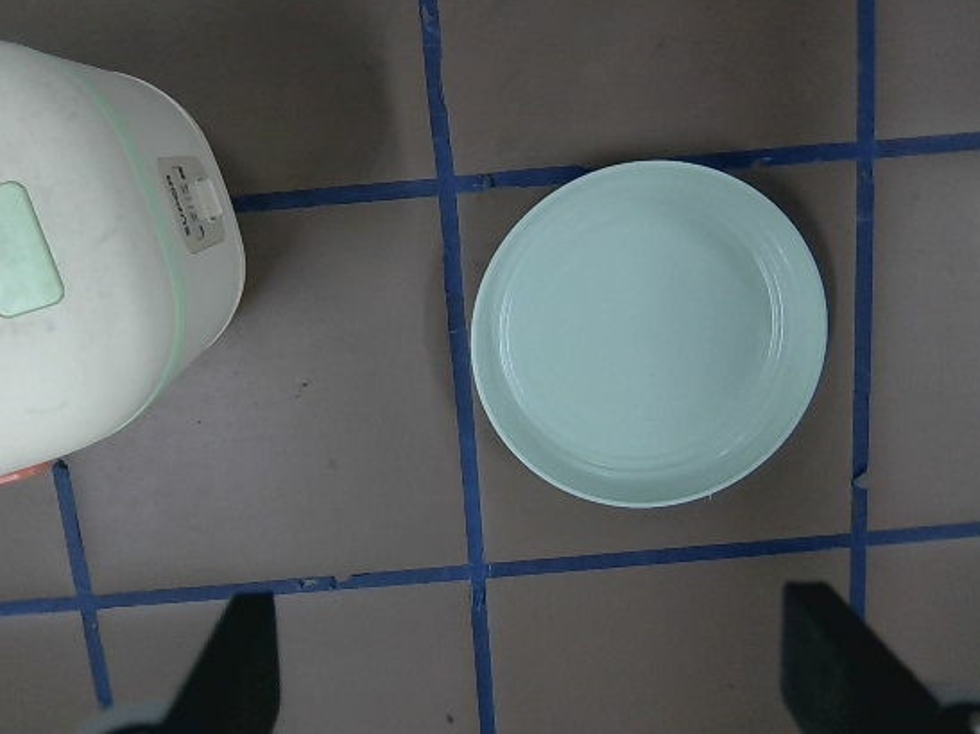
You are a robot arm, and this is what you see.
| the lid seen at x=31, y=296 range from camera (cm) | 30 |
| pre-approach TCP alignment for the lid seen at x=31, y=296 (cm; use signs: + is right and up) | -17, 5 |
